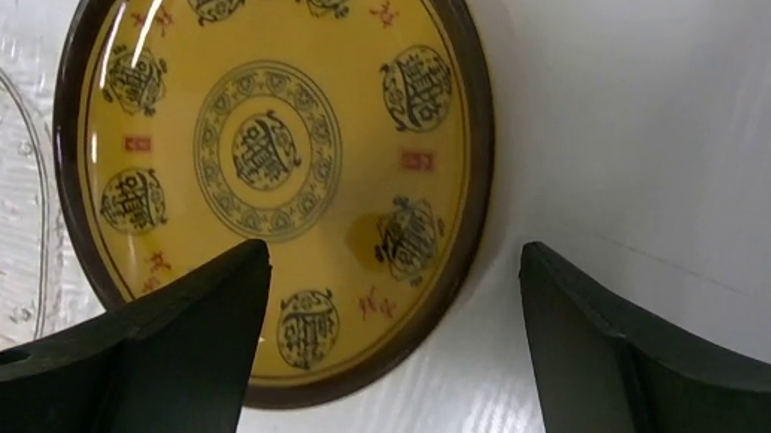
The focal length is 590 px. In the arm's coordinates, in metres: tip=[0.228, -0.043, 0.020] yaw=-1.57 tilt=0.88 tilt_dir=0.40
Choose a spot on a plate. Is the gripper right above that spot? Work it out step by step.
Plate: pixel (275, 78)
Spot straight below the gripper: (411, 250)
Gap right in the picture ≈ -0.047 m
Gap up in the picture ≈ 0.048 m
Picture right, in the arm's axes = (cos(yaw), sin(yaw)) = (cos(-1.57), sin(-1.57)) = (0.001, -1.000)
Picture up, in the arm's axes = (-sin(yaw), cos(yaw)) = (1.000, 0.001)
Move = gap right × picture right + gap up × picture up = -0.047 × (0.001, -1.000) + 0.048 × (1.000, 0.001) = (0.048, 0.047) m
Goal = tip + move = (0.228, -0.043) + (0.048, 0.047) = (0.276, 0.004) m
Distance to move = √(0.048² + 0.047²) = 0.067 m
Lined up (within 0.02 m)? 0.067 ≥ 0.02, so no
